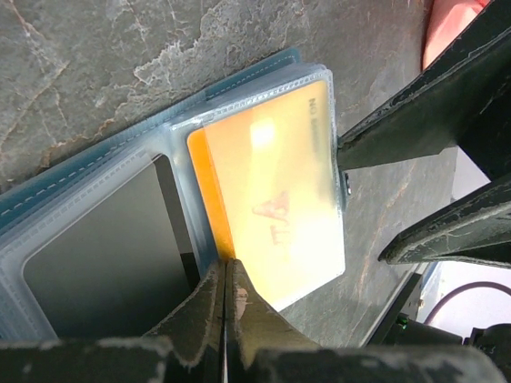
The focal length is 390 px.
Which direction, right or left, gets the yellow-gold card @ (284, 200) over to the black card @ (102, 246)?
Left

Is the yellow-gold card @ (284, 200) at a larger or smaller distance from the camera than the black card @ (102, 246)? Say farther or closer.
Farther

